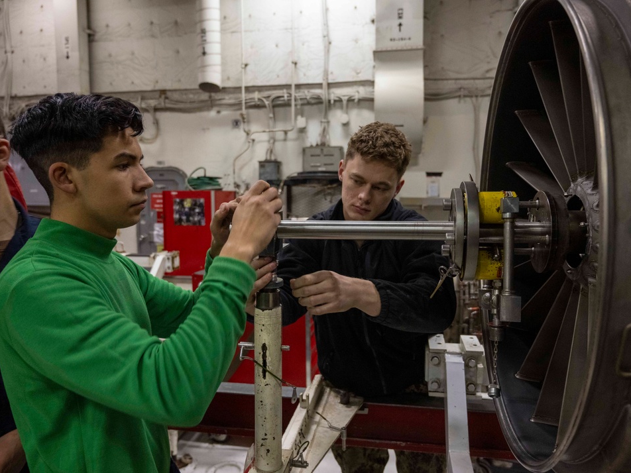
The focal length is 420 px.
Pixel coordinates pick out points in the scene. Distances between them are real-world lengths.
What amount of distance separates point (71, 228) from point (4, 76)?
536 centimetres

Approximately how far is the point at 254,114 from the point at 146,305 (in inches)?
143

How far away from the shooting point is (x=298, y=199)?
3.84m

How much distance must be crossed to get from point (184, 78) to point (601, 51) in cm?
448

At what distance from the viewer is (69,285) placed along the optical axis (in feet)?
2.23

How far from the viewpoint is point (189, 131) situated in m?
4.58

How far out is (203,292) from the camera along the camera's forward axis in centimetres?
70

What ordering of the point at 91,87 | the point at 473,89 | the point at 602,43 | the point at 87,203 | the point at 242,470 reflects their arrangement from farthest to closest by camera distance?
the point at 91,87 → the point at 473,89 → the point at 242,470 → the point at 87,203 → the point at 602,43

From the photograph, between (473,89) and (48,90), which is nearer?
(473,89)

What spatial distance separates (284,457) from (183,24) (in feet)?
15.1

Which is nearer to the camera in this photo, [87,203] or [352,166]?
[87,203]

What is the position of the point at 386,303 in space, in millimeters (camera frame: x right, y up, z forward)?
(185, -172, 1086)

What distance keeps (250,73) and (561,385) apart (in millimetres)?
4100

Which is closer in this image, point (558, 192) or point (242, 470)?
point (558, 192)

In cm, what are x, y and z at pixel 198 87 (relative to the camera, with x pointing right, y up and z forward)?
(-124, 158, 447)

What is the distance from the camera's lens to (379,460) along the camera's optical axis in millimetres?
1600

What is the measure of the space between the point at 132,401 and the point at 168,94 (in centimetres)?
453

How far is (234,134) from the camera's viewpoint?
448 cm

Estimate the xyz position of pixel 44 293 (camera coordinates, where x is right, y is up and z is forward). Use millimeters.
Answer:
(-420, -88, 654)

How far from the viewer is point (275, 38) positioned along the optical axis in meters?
4.22

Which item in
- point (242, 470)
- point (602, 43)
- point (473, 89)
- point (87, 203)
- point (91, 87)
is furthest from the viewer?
point (91, 87)

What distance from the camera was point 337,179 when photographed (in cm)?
365

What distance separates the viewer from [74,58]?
4.41 meters
